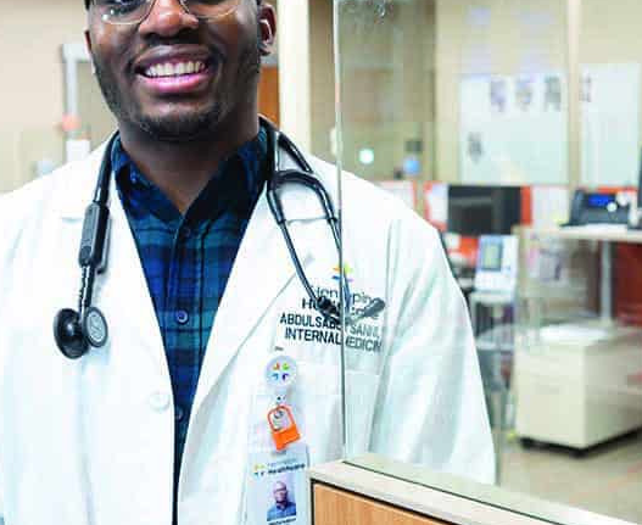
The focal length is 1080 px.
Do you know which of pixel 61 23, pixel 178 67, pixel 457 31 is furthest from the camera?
pixel 61 23

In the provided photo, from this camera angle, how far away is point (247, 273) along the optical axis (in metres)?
1.19

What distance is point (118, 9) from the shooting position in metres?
1.10

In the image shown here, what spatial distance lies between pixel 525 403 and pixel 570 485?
0.70 metres

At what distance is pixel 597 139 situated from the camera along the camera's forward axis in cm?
570

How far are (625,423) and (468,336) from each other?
3977 mm

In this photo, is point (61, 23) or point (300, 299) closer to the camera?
point (300, 299)

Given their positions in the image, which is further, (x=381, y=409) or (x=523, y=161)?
(x=523, y=161)

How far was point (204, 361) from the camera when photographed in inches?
45.8

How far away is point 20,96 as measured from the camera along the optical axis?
22.2 feet

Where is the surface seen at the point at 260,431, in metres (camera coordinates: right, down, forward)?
(-0.06, 0.18, 1.14)

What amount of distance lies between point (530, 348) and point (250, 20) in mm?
4125

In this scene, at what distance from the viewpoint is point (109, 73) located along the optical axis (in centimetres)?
112

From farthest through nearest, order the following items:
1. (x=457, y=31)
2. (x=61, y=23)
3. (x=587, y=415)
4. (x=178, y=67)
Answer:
(x=61, y=23), (x=587, y=415), (x=457, y=31), (x=178, y=67)

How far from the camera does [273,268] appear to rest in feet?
3.93

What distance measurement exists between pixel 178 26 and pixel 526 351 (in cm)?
415

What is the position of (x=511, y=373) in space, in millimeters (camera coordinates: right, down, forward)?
(858, 500, 4939)

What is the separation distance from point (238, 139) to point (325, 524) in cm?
50

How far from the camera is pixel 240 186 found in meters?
1.24

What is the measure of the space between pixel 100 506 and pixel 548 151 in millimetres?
4398

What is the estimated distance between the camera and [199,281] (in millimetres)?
1209

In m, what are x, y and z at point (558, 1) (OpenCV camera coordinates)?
(0.46, -0.51, 2.10)

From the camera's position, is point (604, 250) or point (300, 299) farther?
point (604, 250)
